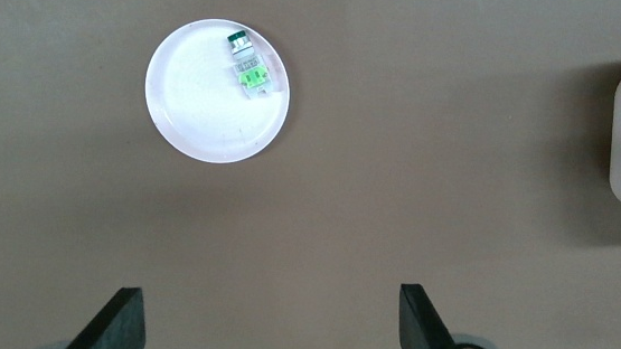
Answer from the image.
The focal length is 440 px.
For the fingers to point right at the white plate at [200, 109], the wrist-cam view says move up.
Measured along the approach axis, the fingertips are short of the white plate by 41.4 cm.
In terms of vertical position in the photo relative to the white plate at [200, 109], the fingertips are further down.
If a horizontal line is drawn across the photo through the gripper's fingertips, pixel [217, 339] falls below it.
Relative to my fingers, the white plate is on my left.
